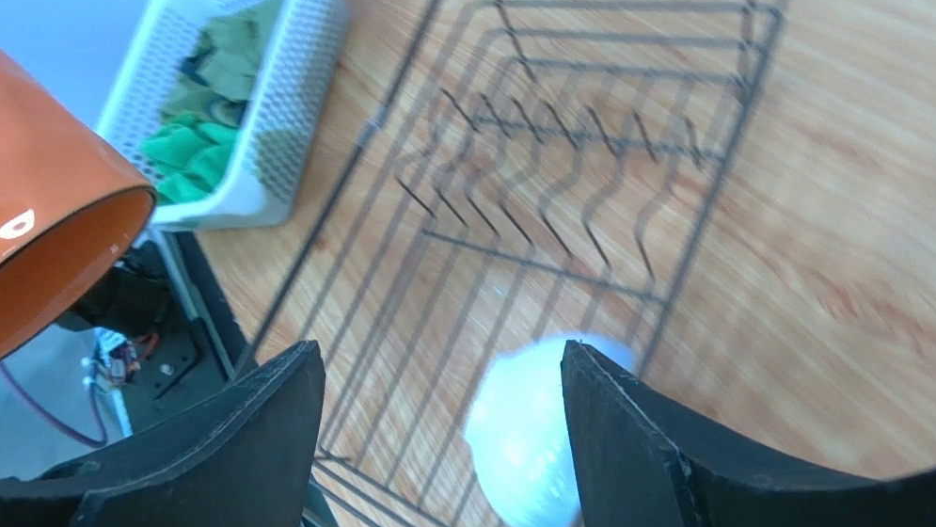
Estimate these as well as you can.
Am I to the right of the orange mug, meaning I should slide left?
Yes
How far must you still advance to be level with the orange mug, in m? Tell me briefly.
Roughly 0.032m.
